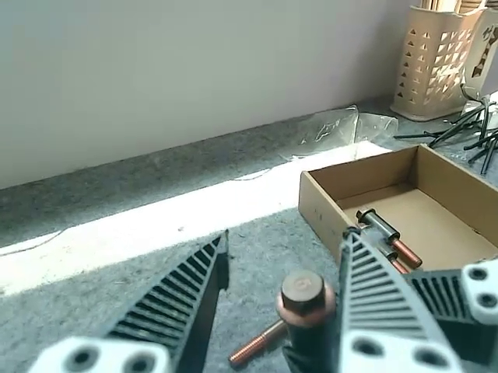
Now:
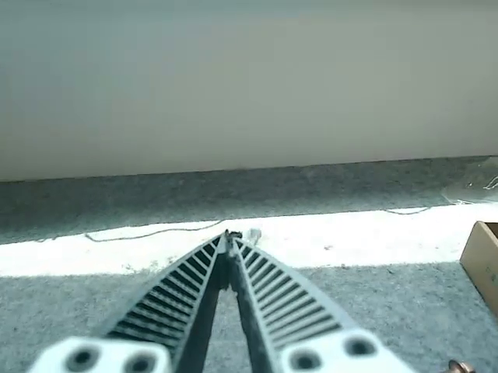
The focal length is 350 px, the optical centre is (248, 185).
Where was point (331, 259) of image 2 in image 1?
[185, 239]
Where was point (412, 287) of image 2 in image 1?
[261, 244]
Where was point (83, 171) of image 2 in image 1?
out of view
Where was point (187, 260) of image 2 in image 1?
on the gripper
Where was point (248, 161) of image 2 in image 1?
[87, 159]
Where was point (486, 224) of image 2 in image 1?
[309, 172]
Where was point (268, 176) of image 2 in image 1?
[113, 171]
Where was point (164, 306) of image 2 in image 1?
on the gripper
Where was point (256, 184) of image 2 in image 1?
[100, 182]
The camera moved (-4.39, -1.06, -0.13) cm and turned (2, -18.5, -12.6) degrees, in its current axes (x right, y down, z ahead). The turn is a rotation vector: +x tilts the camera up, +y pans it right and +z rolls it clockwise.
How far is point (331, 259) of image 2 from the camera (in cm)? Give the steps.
Match in image 1: (185, 239)
Lens distortion: small
With the camera's turn undone = (185, 239) rotated by (-2, 18.5, 12.6) degrees = (286, 248)
Parallax in x = 286 − 331 = -45 px
Pixels from centre = 286 − 248 = 38 px
Depth = (focal length × move right − pixels from centre × move ahead) / parallax = (350 × (-4.39) − 38 × (-0.13)) / (-45) = (-1536.5 − (-4.94)) / (-45) = -1531.56 / (-45) = 34.0 cm
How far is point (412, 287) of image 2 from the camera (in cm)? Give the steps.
Match in image 1: (261, 244)
Lens distortion: small
With the camera's turn undone = (261, 244) rotated by (-2, 18.5, 12.6) degrees = (363, 275)
Parallax in x = 363 − 412 = -49 px
Pixels from centre = 363 − 248 = 115 px
Depth = (focal length × move right − pixels from centre × move ahead) / parallax = (350 × (-4.39) − 115 × (-0.13)) / (-49) = (-1536.5 − (-14.95)) / (-49) = -1521.55 / (-49) = 31.1 cm
